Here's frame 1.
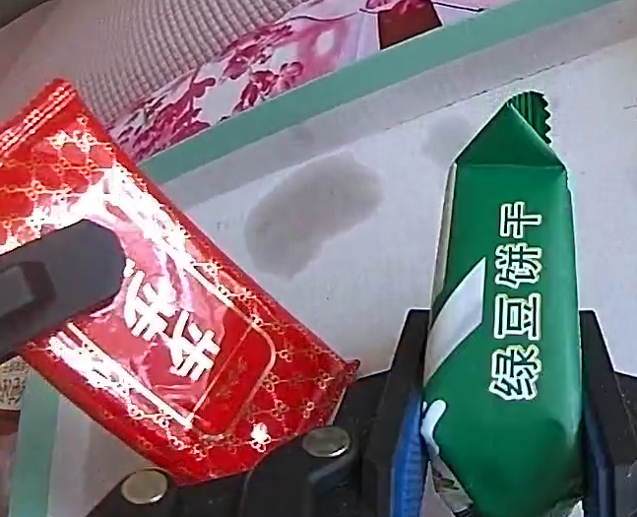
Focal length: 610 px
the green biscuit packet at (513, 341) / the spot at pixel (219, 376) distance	8.1 cm
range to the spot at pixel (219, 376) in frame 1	15.0 cm
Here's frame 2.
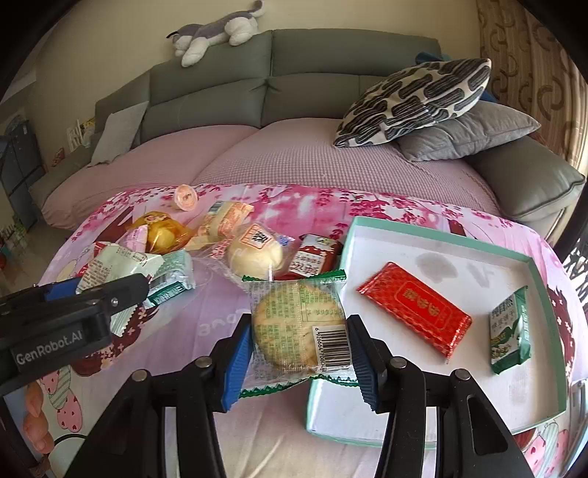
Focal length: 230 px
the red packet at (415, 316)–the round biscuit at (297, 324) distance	13.1 cm
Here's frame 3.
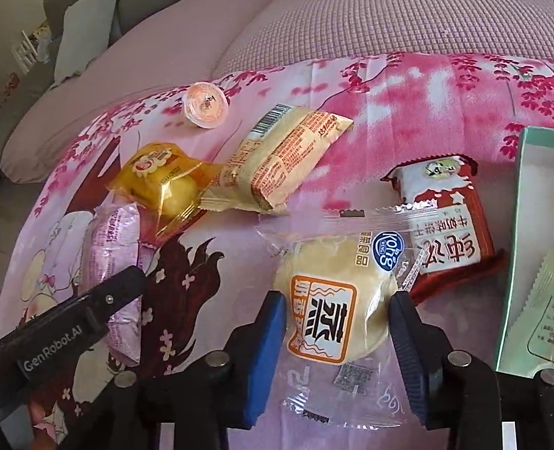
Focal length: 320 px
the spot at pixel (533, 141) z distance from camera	13.2 cm
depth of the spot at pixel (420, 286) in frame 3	13.1 cm
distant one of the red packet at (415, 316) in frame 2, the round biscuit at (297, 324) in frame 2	the red packet
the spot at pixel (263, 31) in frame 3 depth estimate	38.1 cm
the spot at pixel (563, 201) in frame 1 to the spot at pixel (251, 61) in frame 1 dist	23.2 cm
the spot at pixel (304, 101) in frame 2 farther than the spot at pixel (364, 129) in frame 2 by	31.4 cm
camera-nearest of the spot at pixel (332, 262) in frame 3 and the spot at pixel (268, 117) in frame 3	the spot at pixel (332, 262) in frame 3
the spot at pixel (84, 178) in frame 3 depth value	33.9 cm
